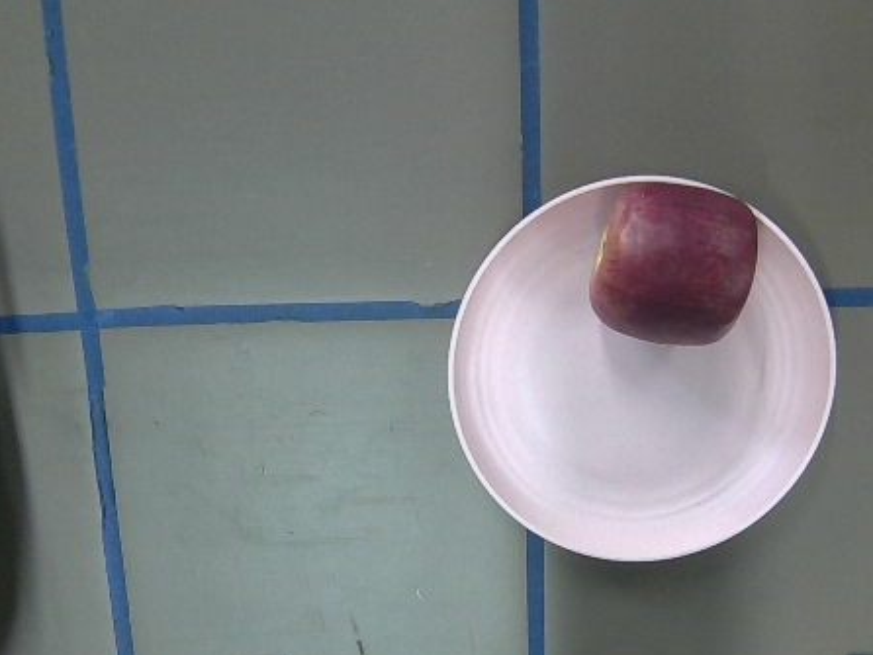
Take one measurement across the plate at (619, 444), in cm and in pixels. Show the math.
True size ≈ 19.7 cm
Endpoints: (449, 368), (834, 368)
Apparent size = 834 - 449 = 385 px
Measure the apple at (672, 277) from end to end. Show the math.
True size ≈ 7.2 cm
Endpoints: (657, 342), (694, 186)
Apparent size = √((694 - 657)² + (342 - 186)²) = 160 px
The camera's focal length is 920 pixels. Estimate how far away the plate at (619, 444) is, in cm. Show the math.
Depth = focal length · true size / apparent size = 920 · 19.7 / 385 = 47.1 cm
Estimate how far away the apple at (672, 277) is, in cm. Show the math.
Depth = focal length · true size / apparent size = 920 · 7.2 / 160 = 41.4 cm
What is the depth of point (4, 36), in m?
0.46
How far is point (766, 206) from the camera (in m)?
0.48
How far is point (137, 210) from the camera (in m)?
0.48
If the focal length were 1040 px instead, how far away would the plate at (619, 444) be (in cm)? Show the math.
Depth = focal length · true size / apparent size = 1040 · 19.7 / 385 = 53.2 cm
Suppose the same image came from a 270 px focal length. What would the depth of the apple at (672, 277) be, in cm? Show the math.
Depth = focal length · true size / apparent size = 270 · 7.2 / 160 = 12.2 cm
